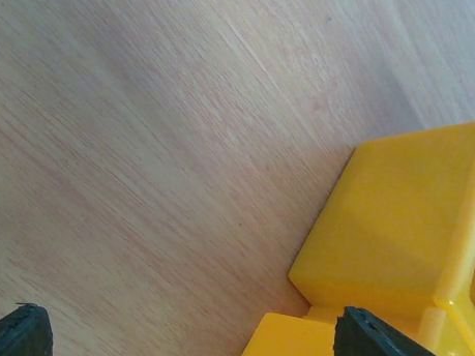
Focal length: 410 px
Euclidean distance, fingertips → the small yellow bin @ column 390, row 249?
~10.1 cm
